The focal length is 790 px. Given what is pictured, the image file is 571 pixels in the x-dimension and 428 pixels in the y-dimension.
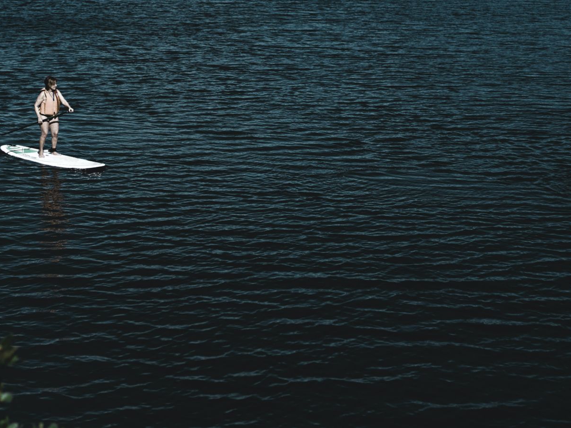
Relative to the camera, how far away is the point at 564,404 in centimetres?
1740

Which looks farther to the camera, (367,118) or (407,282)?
(367,118)

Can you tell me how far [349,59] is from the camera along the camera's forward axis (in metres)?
58.7

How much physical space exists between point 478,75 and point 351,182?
82.3ft

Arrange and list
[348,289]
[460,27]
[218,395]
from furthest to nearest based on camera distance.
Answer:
[460,27], [348,289], [218,395]

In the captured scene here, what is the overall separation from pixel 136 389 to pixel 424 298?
28.3 ft

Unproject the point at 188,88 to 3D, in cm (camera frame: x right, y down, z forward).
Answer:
(-597, -773, 4868)

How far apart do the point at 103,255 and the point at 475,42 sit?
163ft

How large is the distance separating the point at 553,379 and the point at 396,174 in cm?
1531

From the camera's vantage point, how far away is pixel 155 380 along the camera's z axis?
17667mm

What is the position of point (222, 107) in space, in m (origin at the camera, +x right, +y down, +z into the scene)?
(-3.50, -5.93, 43.92)

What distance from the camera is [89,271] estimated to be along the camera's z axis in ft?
75.5

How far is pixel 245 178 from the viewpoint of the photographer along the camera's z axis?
1258 inches

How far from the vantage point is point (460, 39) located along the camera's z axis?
224ft

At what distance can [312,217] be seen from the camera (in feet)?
91.0

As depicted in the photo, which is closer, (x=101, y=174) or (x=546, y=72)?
(x=101, y=174)

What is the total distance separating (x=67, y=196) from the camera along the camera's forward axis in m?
29.4

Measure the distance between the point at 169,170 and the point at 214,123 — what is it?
8.32 meters

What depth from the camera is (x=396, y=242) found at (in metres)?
25.8

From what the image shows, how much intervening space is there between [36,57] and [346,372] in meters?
47.2

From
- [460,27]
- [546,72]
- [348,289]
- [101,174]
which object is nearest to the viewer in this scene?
[348,289]

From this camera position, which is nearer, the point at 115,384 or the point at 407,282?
the point at 115,384

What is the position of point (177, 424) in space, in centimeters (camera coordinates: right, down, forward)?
(-221, 432, 1618)
